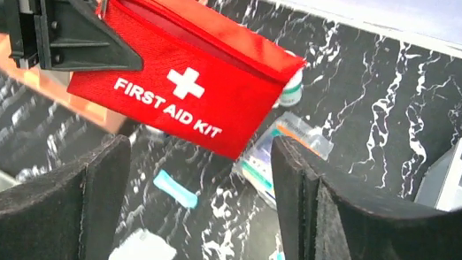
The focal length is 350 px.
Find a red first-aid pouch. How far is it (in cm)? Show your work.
Pixel: (211, 79)
Endpoints: (162, 129), (212, 10)
Size in the image = √((212 − 162)² + (129 − 10)²) = 129 px
Real size ≈ 12.9 cm
Distance from the camera = focal length × real size / size in the image = 350 × 12.9 / 129 = 35.0 cm
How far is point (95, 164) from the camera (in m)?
0.103
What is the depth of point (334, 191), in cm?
8.3
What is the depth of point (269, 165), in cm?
50.4
